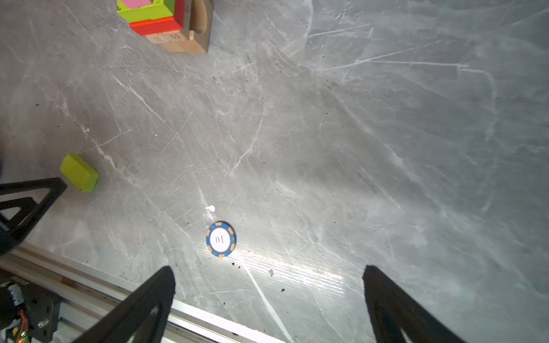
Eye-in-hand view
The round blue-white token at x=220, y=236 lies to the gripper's left.
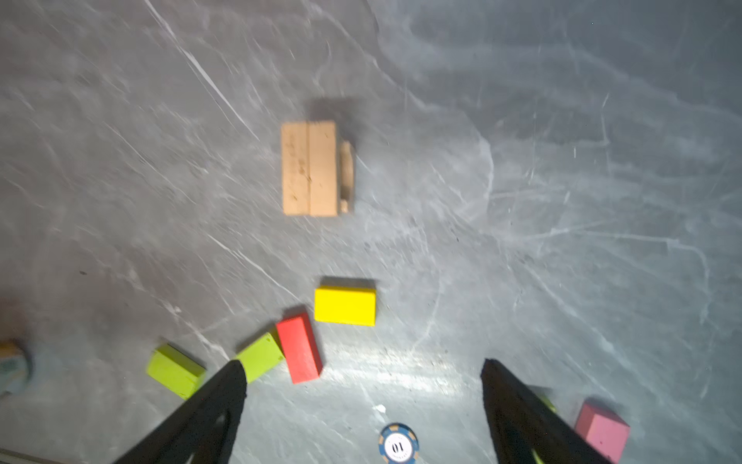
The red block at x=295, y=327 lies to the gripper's left.
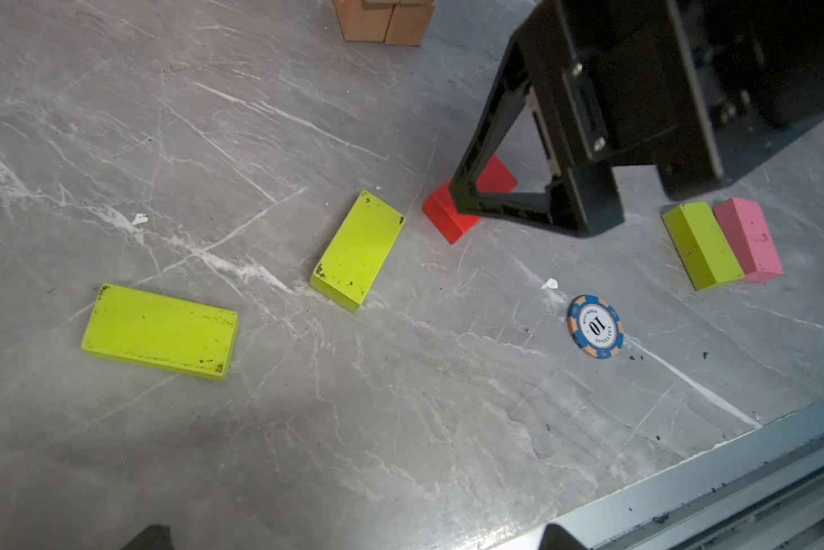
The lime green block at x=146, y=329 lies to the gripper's left.
